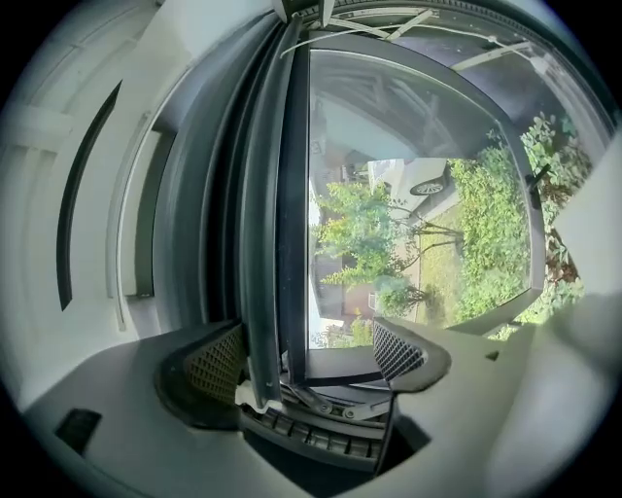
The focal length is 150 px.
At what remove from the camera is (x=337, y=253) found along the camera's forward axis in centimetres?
19.3

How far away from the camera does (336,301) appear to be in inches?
7.35

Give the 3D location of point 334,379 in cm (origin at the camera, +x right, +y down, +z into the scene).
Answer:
(2.3, 13.4, 12.0)

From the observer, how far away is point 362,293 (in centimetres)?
18.5

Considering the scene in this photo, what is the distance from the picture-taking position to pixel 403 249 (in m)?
0.147

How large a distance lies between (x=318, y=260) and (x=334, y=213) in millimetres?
66

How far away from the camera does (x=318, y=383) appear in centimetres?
11.7

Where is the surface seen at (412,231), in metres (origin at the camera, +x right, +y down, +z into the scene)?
(0.114, -0.020, 0.147)

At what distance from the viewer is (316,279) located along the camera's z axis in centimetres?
19.0

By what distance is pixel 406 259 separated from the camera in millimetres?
146

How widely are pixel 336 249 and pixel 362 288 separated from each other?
6.2cm

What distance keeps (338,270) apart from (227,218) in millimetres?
148

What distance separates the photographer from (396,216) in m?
0.148
